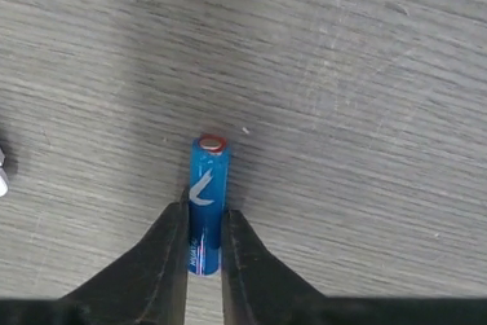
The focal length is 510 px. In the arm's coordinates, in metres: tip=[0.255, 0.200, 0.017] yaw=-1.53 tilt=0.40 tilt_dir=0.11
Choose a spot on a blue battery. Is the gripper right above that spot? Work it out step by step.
Blue battery: at (208, 150)
Going straight down, the gripper lands at: (203, 218)
Gap right in the image ≈ 0.001 m
Gap up in the image ≈ 0.025 m
Image right, in the arm's axes = (cos(yaw), sin(yaw)) = (cos(-1.53), sin(-1.53)) = (0.041, -0.999)
Image up, in the arm's axes = (-sin(yaw), cos(yaw)) = (0.999, 0.041)
Move = gap right × image right + gap up × image up = 0.001 × (0.041, -0.999) + 0.025 × (0.999, 0.041) = (0.025, 0.000) m
New position = tip + move = (0.255, 0.200) + (0.025, 0.000) = (0.280, 0.200) m
Length of the move = √(0.025² + 0.000²) = 0.025 m
Lined up (within 0.02 m)? 0.025 ≥ 0.02, so no
